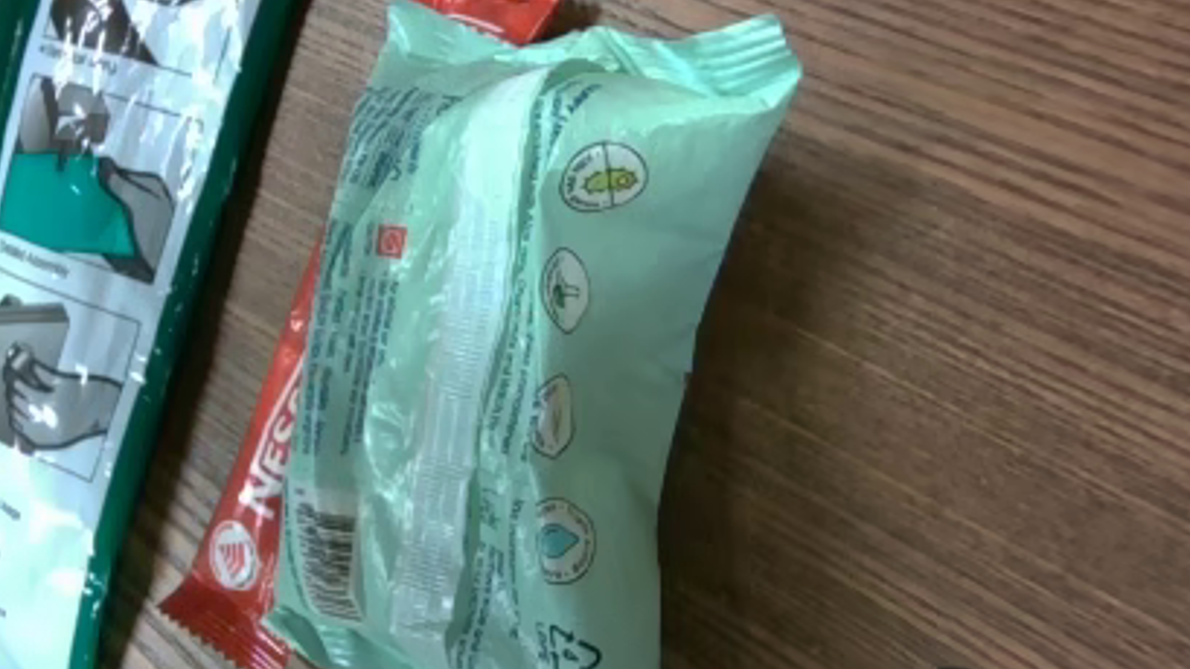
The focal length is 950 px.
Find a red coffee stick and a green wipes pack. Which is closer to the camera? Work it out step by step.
Red coffee stick: pixel (248, 533), depth ≈ 19.3 cm
Green wipes pack: pixel (513, 370), depth ≈ 14.2 cm
Depths: 14.2 < 19.3
Closer: green wipes pack
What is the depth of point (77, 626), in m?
0.216
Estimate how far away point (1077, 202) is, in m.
0.146
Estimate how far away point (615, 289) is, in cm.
14.4
